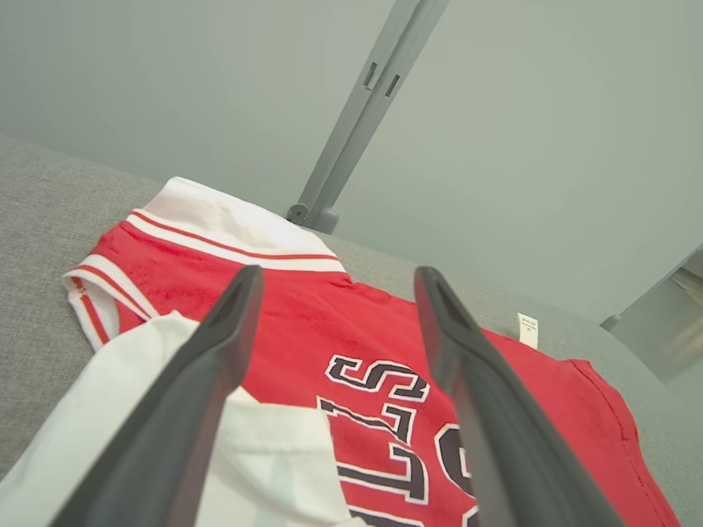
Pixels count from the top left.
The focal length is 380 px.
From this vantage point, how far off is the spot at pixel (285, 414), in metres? 0.152m.
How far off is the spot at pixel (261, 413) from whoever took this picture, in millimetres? 151mm.
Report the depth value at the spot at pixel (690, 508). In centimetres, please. 31.8cm.
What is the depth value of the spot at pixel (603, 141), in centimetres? 77.6cm.
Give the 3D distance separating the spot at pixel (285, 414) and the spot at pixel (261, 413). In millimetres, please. 9mm.
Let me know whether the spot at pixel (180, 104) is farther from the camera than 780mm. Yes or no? No.
